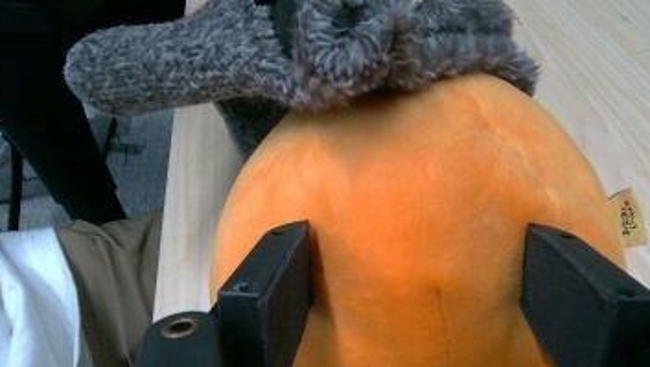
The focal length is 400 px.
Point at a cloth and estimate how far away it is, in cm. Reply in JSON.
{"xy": [264, 45], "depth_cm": 10.9}
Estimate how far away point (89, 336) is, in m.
0.255
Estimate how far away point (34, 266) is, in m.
0.267
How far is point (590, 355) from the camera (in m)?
0.069
